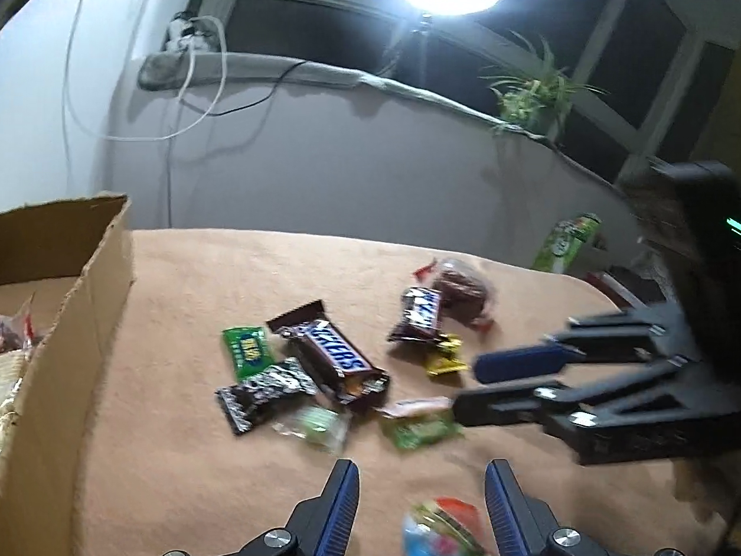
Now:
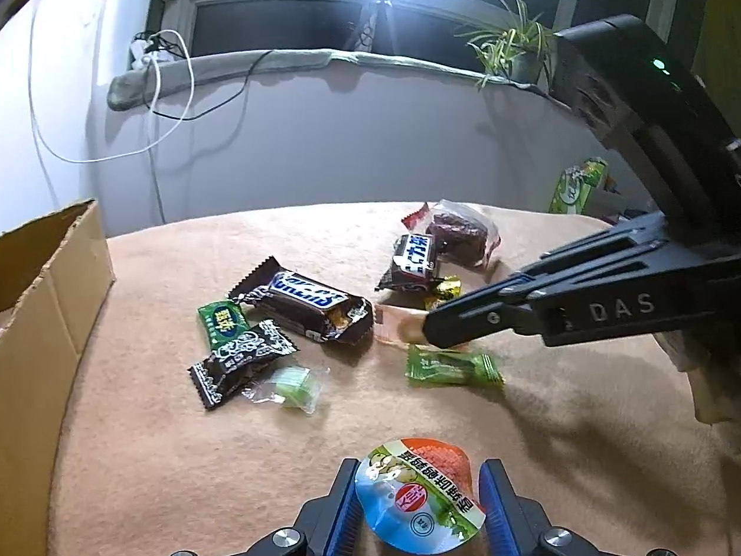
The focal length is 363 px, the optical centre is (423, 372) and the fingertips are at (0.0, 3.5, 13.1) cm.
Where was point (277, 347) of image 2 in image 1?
[302, 386]
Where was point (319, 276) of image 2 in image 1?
[337, 319]
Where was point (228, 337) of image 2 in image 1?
[254, 366]
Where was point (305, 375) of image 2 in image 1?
[328, 416]
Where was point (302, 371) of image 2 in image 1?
[325, 413]
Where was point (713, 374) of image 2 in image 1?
[693, 465]
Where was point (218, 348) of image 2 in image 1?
[246, 378]
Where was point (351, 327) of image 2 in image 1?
[365, 396]
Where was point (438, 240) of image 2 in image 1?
[444, 296]
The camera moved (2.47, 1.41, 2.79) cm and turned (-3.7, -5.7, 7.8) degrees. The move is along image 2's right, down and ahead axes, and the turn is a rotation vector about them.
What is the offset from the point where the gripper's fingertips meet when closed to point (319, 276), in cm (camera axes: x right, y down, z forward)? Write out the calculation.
Match in image 1: (337, 319)
Lens distortion: small
With the camera's turn undone = (337, 319) rotated by (3.7, 5.7, -7.8) degrees = (366, 306)
Parallax in x = 366 - 319 = 47 px
Pixels from centre = 366 - 423 = -57 px
Depth = (focal length * move right - pixels from centre * move ahead) / parallax = (363 * 2.47 - (-57) * 2.79) / 47 = (896.61 - (-159.03)) / 47 = 1055.64 / 47 = 22.5 cm
Right of the camera ≈ -6.8 cm
Down from the camera ≈ -6.3 cm
From the fingertips = (right, down, depth) - fingertips = (-6.8, -6.3, 22.5) - (0.0, 3.5, 13.1) = (-6.8, -9.8, 9.4) cm
Between the fingers? no
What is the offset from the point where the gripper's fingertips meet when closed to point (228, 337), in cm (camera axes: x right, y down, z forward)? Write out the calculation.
Match in image 1: (254, 366)
Lens distortion: too large to triangulate
Depth ≈ 16.6 cm
Right of the camera ≈ -10.0 cm
Down from the camera ≈ -1.8 cm
From the fingertips = (right, down, depth) - fingertips = (-10.0, -1.8, 16.6) - (0.0, 3.5, 13.1) = (-10.0, -5.3, 3.5) cm
Between the fingers? no
